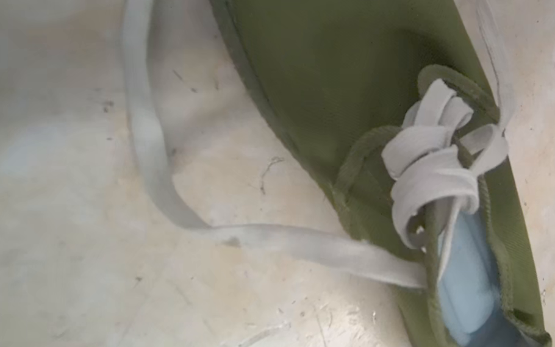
Tell me how far into the scene pixel (533,2) sits, measured from the camera. Answer: 8.9 inches
How far is pixel (533,2) to pixel (541,35)? Answer: 0.8 inches
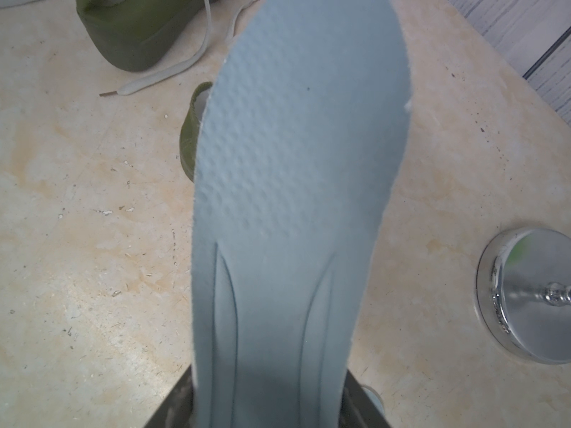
Tell me how far into the scene pixel (380,388) sits, measured from the camera. Answer: 10.1 inches
How far is pixel (380,388) to pixel (166,92)? Answer: 15.0 inches
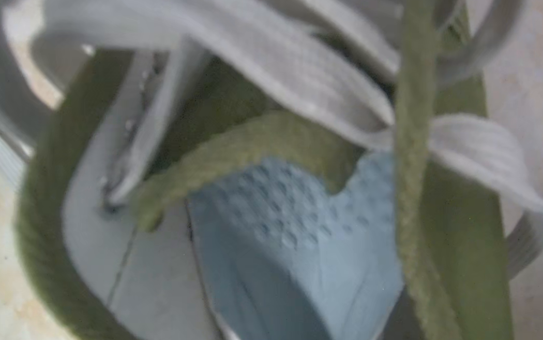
Tell me how far into the scene pixel (6,156) sits, measured from the camera. Answer: 7.1 inches
How far is pixel (3,232) to pixel (0,189)? Answer: 0.7 inches
